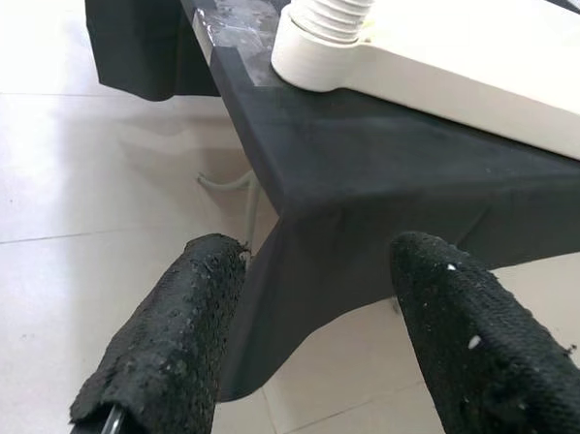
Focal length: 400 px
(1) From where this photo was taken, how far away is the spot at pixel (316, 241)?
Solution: 22.5 cm
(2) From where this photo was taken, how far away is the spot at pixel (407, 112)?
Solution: 29.0 cm
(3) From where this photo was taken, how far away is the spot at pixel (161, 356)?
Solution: 5.7 cm
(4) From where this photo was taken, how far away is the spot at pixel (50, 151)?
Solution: 104.5 cm
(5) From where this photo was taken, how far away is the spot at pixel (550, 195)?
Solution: 30.5 cm
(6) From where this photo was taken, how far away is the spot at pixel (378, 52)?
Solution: 25.5 cm
